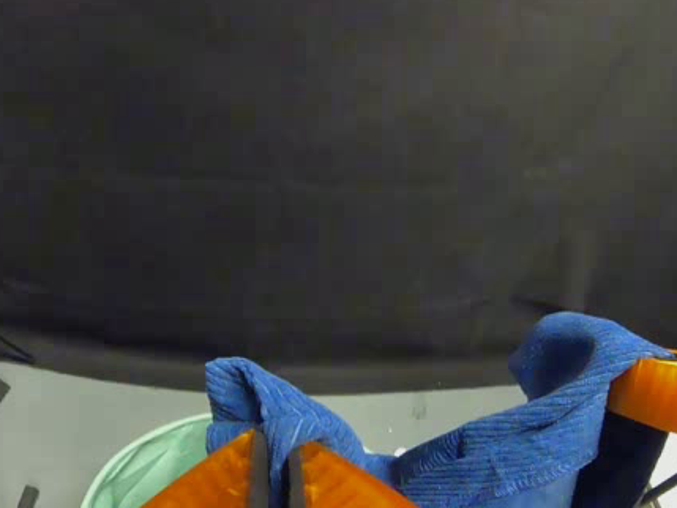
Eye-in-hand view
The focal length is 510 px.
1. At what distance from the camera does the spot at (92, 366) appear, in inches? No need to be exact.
39
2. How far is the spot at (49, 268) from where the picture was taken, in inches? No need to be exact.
32
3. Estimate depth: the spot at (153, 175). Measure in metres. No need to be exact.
0.72
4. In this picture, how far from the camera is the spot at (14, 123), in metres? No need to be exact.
0.61
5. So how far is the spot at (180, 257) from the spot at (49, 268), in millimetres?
257
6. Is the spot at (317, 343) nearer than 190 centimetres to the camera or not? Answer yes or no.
Yes.
